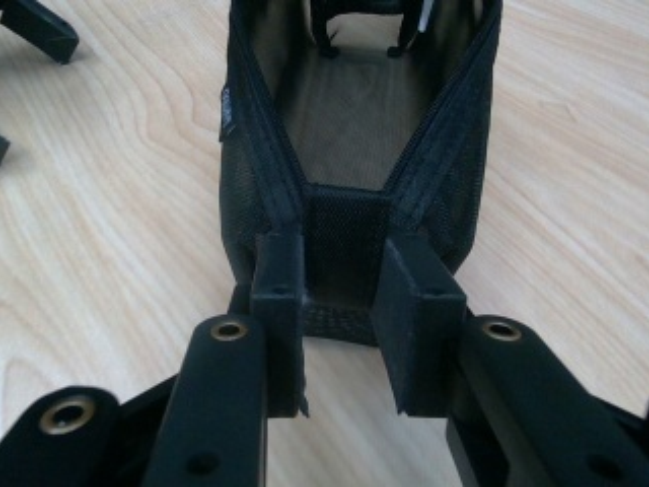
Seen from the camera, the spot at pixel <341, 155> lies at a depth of 21.7 cm.
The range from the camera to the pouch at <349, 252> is 9.7 cm.
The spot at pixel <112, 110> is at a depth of 24.0 cm.
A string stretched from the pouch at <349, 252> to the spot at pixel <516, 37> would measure 26.4 cm.
